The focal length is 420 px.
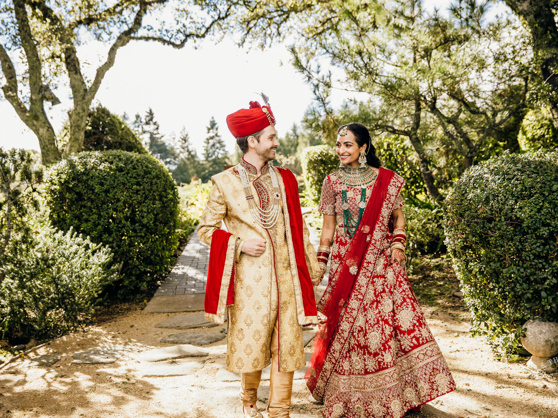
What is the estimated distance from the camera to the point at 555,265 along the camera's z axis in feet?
9.32

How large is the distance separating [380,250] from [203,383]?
5.68 ft

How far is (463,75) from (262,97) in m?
2.94

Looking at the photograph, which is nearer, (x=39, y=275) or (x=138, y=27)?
(x=39, y=275)

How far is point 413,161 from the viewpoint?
7.37 meters

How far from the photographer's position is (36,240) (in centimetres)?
476

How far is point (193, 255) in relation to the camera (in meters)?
8.61

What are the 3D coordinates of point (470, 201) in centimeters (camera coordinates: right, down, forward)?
(152, -6, 331)

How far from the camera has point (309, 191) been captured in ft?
42.7

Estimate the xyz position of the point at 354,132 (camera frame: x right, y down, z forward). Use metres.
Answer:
(0.51, -0.52, 2.84)

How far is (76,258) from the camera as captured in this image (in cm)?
464

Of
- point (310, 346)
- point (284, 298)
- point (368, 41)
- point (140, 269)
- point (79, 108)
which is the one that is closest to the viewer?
point (284, 298)

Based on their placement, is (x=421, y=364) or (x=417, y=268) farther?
(x=417, y=268)

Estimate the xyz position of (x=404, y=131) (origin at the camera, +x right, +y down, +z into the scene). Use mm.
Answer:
(1555, -963, 5161)

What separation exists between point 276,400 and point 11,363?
287cm

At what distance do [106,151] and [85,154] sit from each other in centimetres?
28

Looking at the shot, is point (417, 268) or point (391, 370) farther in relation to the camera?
point (417, 268)

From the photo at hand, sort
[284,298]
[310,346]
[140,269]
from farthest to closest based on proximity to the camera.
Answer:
[140,269] → [310,346] → [284,298]

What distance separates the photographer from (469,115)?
480cm

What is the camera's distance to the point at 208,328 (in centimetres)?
474

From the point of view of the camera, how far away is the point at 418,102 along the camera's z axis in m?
4.77

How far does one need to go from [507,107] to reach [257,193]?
3526 mm

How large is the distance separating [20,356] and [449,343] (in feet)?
13.1
